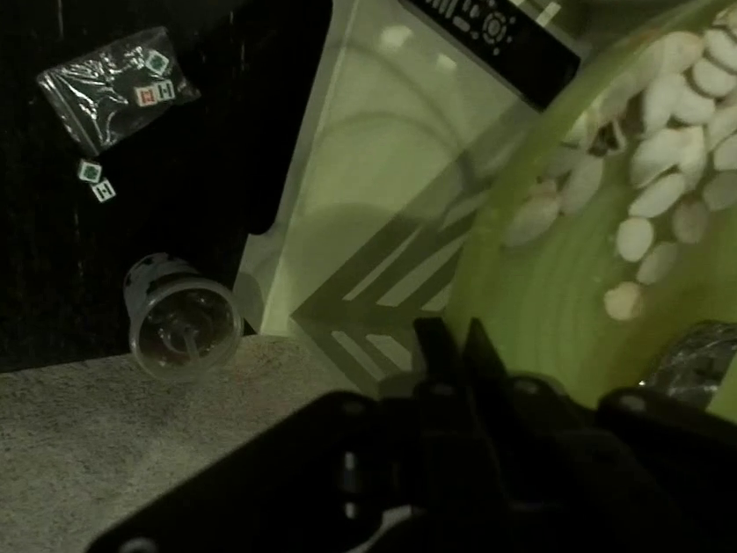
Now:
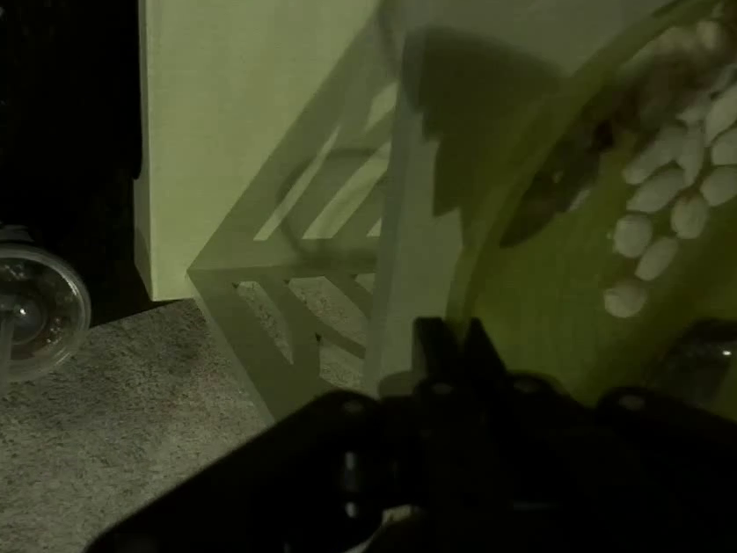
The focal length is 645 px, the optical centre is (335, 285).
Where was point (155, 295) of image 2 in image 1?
[261, 330]
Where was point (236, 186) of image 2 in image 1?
[341, 257]
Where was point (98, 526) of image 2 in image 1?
[65, 529]
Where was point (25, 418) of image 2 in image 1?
[27, 415]
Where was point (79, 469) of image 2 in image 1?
[62, 471]
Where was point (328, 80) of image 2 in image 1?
[423, 190]
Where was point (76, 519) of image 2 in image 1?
[47, 520]
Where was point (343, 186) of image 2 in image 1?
[413, 269]
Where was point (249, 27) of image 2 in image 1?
[381, 144]
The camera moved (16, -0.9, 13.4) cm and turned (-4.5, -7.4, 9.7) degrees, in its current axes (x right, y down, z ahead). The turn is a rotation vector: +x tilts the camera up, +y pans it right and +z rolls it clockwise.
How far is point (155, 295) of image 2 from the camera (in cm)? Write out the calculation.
Same point in image 1: (261, 330)
Lens distortion: small
Without the rotation = (261, 330) rotated by (4.5, 7.4, -9.7) degrees = (349, 284)
Disparity in x = 349 - 155 = 194 px
Pixels from centre = 349 - 335 = 14 px
Depth = (focal length · move right - pixels from centre · move ahead) / disparity = (645 · 16 - 14 · 13.4) / 194 = (10320 - 187.6) / 194 = 10132.4 / 194 = 52.2 cm
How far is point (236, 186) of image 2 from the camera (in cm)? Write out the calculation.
Same point in image 1: (341, 257)
Lens distortion: small
Without the rotation = (341, 257) rotated by (4.5, 7.4, -9.7) degrees = (416, 198)
Disparity in x = 416 - 236 = 180 px
Pixels from centre = 416 - 335 = 81 px
Depth = (focal length · move right - pixels from centre · move ahead) / disparity = (645 · 16 - 81 · 13.4) / 180 = (10320 - 1085.4) / 180 = 9234.6 / 180 = 51.3 cm
